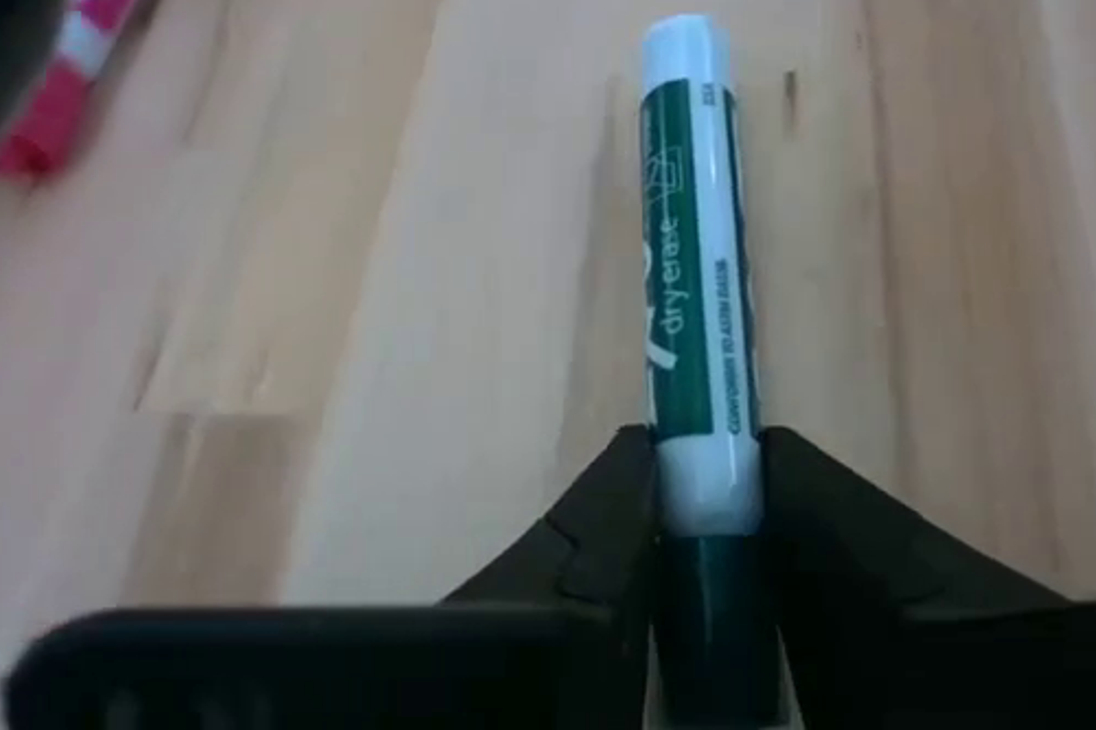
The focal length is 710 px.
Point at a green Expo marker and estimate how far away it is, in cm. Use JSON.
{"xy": [717, 643], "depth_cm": 8.4}
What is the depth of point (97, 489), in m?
0.122
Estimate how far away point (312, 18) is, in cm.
16.1
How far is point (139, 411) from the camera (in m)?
0.127
